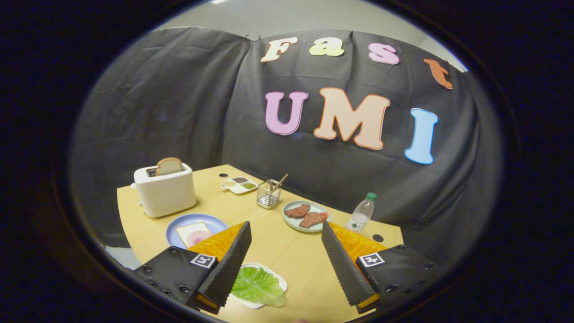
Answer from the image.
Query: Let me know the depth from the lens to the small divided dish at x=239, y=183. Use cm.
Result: About 74.2 centimeters.
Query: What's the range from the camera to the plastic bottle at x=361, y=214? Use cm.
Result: Depth: 38.8 centimeters.
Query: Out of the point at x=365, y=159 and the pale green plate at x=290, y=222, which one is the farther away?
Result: I think the point at x=365, y=159.
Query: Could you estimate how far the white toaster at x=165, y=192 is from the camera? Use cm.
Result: About 33.0 centimeters from the camera.
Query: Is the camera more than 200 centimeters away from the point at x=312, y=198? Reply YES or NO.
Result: NO
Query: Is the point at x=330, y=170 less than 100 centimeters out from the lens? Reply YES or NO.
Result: YES
